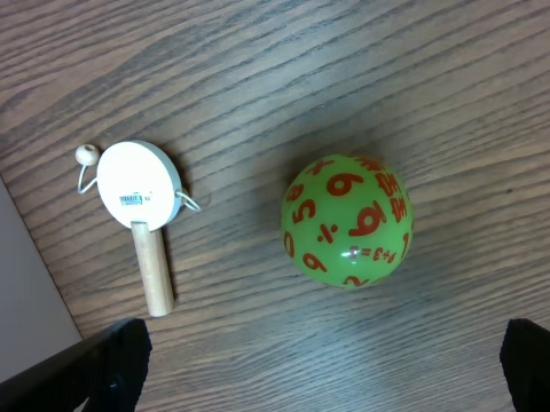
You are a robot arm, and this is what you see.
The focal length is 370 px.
Query: If the green numbered ball seen at (x=347, y=207) were nudged slightly to the left in the image, would the gap between it and the wooden handle seen at (x=148, y=239) in the photo shrink?
Result: yes
Query: Would pulling the green numbered ball seen at (x=347, y=207) toward the wooden handle seen at (x=148, y=239) mean dragging it to the right in the image?
Result: no
